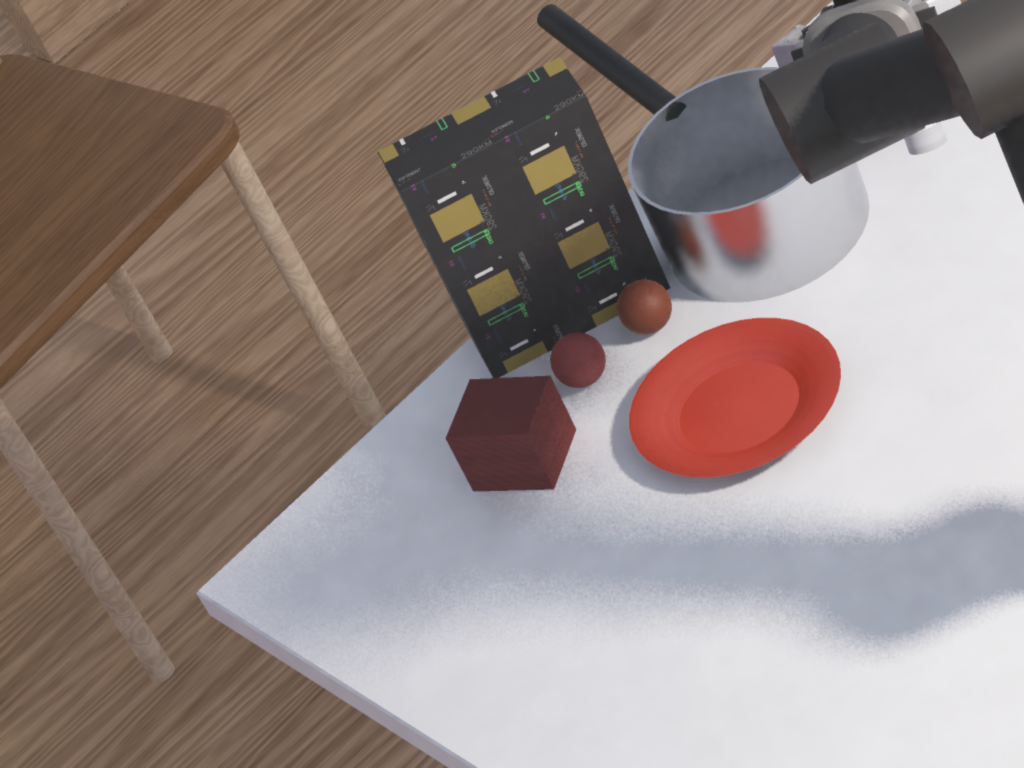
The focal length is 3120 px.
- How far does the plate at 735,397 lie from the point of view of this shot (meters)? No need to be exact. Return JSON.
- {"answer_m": 2.3}
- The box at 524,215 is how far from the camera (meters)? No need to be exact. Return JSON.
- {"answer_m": 2.4}
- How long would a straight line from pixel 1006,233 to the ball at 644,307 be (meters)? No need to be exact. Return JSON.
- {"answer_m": 0.3}
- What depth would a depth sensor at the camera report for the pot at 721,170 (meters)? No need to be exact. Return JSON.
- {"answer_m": 2.5}
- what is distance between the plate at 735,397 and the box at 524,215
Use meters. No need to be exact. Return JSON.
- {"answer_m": 0.2}
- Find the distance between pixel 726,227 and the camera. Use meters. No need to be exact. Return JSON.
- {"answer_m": 2.4}
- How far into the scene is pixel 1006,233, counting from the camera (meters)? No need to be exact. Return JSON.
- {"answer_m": 2.4}
